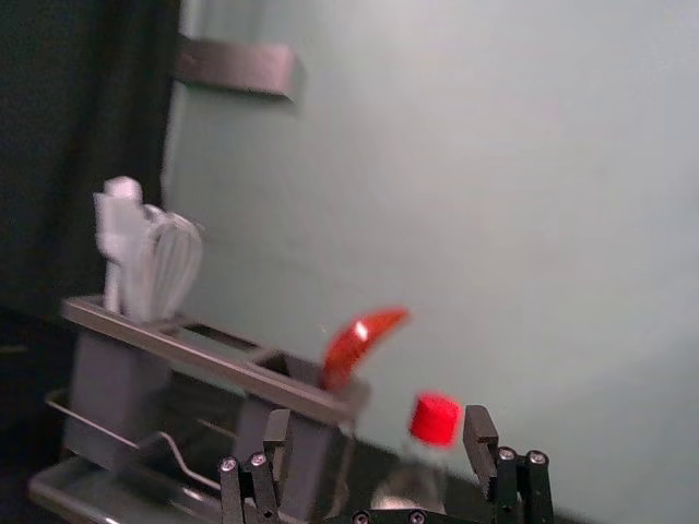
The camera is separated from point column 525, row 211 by 754 millimeters.
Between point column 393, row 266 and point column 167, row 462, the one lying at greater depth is point column 393, row 266.
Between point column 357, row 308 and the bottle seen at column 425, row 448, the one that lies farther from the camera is point column 357, row 308.
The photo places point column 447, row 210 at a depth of 789 millimeters.
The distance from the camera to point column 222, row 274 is 919 millimeters.
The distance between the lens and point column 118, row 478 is 363 millimeters.
